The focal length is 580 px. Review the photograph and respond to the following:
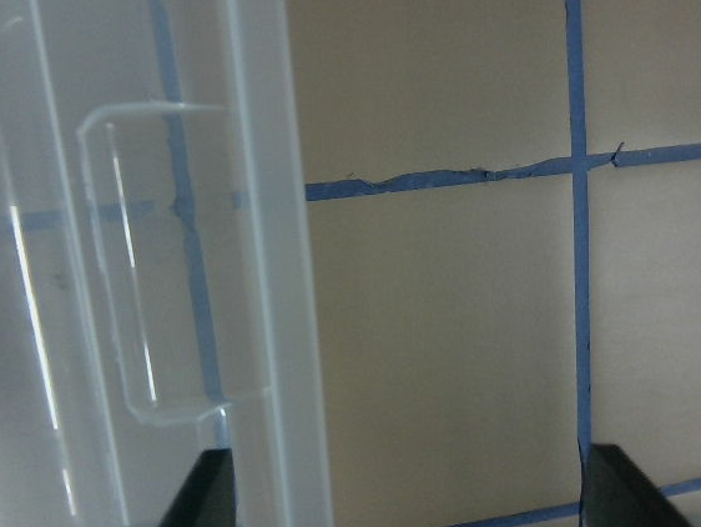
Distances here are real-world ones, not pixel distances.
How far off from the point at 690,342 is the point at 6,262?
17.08 inches

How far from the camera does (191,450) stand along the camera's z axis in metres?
0.364

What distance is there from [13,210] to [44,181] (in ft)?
0.077

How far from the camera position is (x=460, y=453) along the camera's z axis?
1.269ft

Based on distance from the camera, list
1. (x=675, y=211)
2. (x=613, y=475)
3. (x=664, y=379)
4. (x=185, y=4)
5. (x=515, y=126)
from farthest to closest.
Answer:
(x=664, y=379)
(x=675, y=211)
(x=515, y=126)
(x=185, y=4)
(x=613, y=475)

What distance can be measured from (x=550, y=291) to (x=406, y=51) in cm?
17.6

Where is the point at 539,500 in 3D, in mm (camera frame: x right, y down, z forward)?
(132, 165, 402)

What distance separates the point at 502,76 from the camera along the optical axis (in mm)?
338

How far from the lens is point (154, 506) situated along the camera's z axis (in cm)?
36.9

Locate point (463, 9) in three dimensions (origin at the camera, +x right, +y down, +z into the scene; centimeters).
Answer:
(6.5, -14.7, 32.7)

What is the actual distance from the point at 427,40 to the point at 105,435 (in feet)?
0.993

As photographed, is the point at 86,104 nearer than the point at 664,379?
Yes

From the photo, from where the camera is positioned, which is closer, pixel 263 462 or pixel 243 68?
pixel 243 68

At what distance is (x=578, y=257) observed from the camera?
367 mm

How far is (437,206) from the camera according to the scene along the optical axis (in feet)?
1.148

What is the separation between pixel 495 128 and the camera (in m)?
0.344

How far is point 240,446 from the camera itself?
1.206 ft

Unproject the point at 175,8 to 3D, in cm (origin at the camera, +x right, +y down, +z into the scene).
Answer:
(-9.5, -13.8, 31.0)

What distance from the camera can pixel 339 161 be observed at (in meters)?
0.338

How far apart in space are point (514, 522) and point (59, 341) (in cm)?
32.0

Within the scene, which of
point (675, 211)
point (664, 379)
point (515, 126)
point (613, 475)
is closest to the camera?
point (613, 475)

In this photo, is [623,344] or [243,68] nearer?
[243,68]

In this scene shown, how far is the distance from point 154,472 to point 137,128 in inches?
8.22
